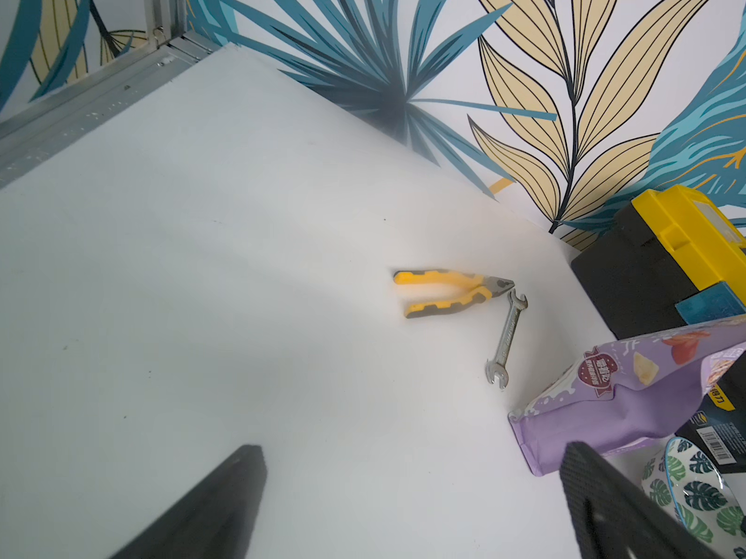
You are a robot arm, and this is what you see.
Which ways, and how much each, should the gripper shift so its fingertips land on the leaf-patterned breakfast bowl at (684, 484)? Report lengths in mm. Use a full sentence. Your fingertips get to the leaf-patterned breakfast bowl at (684, 484) if you move the hand 312 mm to the right, 271 mm down and 156 mm forward.
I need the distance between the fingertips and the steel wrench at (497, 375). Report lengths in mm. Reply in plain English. Distance from the fingertips to the steel wrench at (497, 375): 267 mm.
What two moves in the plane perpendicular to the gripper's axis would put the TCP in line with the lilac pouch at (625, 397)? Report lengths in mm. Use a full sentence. Aligning the claw with the lilac pouch at (625, 397) in the gripper frame takes 164 mm to the right and 98 mm down.
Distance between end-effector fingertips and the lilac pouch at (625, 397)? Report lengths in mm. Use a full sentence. Right now, the lilac pouch at (625, 397) is 223 mm from the gripper tips.
